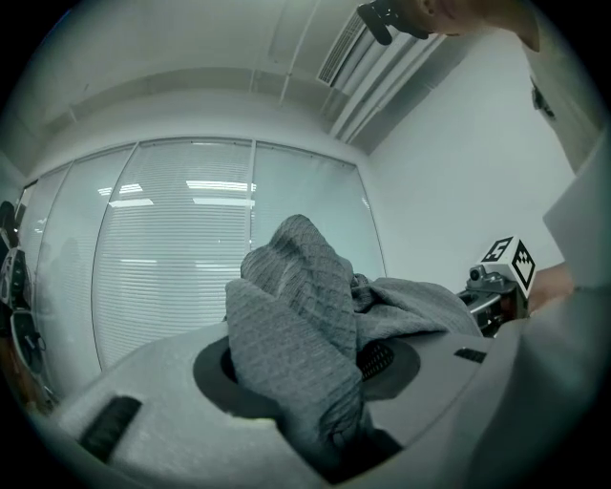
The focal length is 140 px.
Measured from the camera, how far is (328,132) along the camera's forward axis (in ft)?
4.735

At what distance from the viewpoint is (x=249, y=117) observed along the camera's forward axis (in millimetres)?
1091

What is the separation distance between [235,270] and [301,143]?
4.095ft

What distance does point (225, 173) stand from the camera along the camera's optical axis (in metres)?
0.872

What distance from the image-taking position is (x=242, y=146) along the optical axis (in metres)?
0.982

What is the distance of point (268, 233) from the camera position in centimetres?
87.5

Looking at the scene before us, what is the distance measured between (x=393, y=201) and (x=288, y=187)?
1.056 m

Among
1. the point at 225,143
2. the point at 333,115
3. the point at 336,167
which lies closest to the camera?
the point at 225,143

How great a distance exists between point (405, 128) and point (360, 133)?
76.7 cm

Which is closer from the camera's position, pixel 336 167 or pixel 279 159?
pixel 279 159

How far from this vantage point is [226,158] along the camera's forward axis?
2.970 ft

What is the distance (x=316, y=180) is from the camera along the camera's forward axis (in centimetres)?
114.9

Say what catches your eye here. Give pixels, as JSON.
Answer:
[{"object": "ribbed grey fabric", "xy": [296, 307]}]

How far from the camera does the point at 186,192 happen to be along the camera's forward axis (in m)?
0.737

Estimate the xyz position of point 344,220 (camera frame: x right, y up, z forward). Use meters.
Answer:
(0.309, 0.190, 1.135)

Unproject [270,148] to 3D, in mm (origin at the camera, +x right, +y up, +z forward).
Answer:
(-300, 812, 1080)

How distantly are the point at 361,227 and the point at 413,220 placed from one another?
0.500 meters

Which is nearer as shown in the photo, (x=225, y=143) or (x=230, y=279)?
(x=230, y=279)
